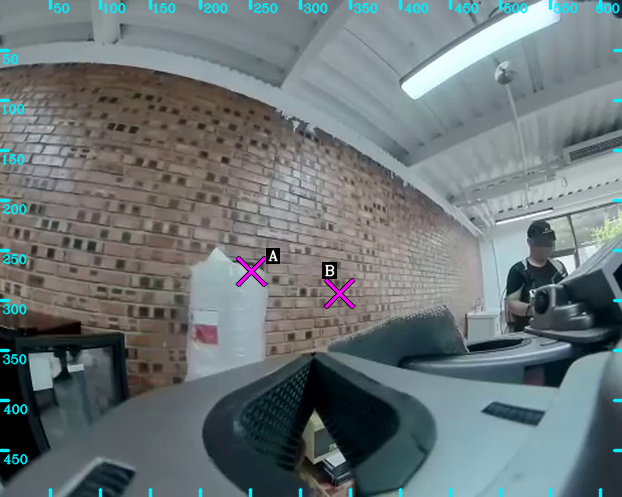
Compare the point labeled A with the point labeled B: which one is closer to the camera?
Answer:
The point labeled A is nearer.
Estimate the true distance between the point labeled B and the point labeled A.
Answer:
Somewhere around 0.72m.
